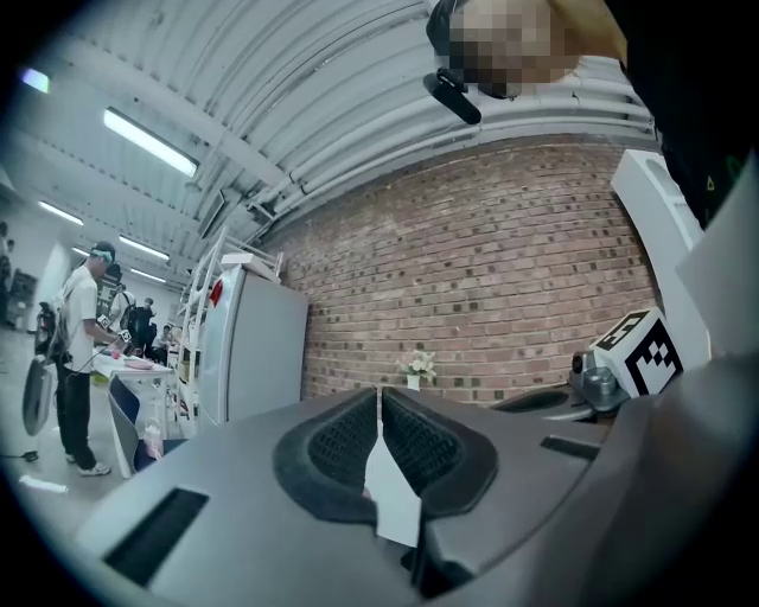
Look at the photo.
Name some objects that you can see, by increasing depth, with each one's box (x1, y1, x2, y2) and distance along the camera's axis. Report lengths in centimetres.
1. white flower vase: [407, 375, 421, 391], 77.1 cm
2. white refrigerator: [198, 266, 308, 433], 87.7 cm

